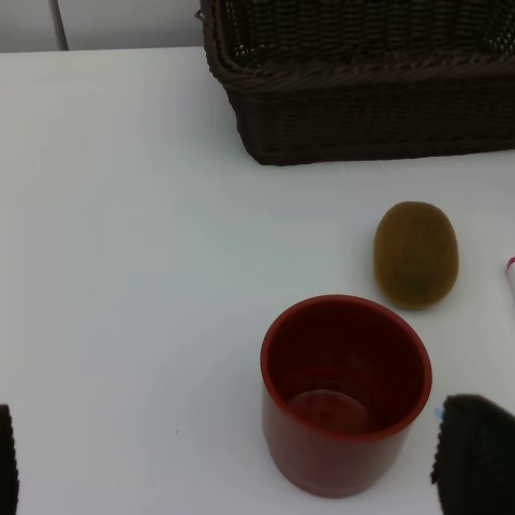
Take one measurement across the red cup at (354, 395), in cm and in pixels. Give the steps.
True span: about 7.8 cm
Opposite edges: (264, 395), (428, 395)
Span in the image = 428 - 264 = 164 px
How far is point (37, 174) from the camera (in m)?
0.556
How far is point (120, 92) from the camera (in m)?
0.628
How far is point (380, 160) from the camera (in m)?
0.553
